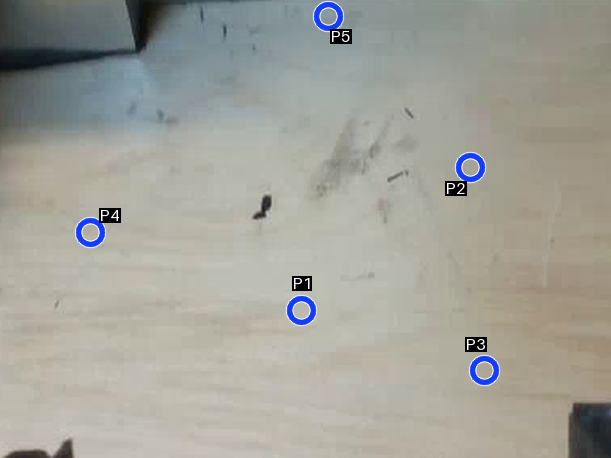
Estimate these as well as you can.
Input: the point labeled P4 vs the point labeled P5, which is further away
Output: point labeled P5
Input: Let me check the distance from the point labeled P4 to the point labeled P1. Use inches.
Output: 3.6
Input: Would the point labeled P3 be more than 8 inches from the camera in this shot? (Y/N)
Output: Y
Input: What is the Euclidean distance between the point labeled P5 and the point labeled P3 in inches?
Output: 8.0
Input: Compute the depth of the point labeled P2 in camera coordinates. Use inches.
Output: 15.7
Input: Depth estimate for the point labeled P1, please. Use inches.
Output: 14.0
